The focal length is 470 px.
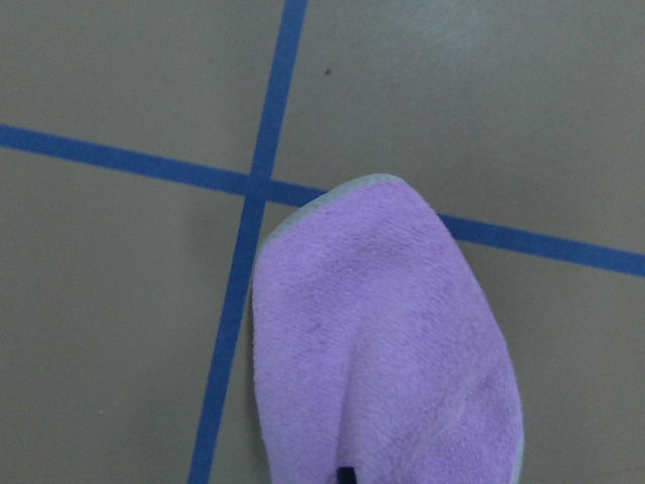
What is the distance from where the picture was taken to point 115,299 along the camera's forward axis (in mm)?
222

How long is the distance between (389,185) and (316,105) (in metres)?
0.050

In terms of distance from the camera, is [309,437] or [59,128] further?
[59,128]

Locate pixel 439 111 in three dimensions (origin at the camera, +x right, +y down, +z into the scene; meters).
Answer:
(0.053, -0.059, 0.212)

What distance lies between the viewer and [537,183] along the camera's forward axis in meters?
0.212

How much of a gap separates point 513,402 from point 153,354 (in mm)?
165

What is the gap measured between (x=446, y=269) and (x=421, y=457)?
74 millimetres

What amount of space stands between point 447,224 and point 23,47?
21.3 cm

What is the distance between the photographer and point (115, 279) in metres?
0.221

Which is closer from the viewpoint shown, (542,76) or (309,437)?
(309,437)

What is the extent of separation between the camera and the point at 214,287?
0.219m

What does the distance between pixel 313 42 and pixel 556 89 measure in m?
0.111

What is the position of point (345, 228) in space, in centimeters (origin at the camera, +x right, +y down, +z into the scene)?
(0.9, -0.5, 20.2)

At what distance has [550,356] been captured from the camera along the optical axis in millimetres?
217

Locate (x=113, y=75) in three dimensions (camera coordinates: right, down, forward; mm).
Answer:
(-97, -76, 215)

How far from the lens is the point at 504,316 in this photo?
0.217 meters

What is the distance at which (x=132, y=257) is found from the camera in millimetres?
220

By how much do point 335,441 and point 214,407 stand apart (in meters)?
0.069

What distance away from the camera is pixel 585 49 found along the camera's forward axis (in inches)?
8.18

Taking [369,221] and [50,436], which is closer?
[369,221]

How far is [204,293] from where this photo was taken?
8.66 inches
